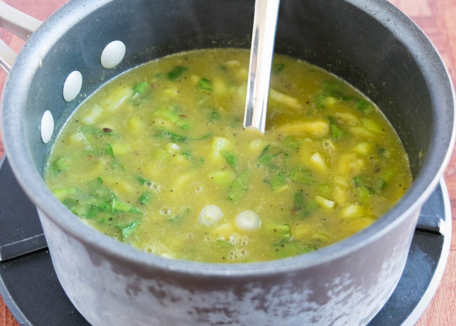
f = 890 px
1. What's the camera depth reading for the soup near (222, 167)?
17.2in
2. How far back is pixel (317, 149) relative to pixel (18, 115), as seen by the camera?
3.3in
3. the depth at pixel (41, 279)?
16.3in
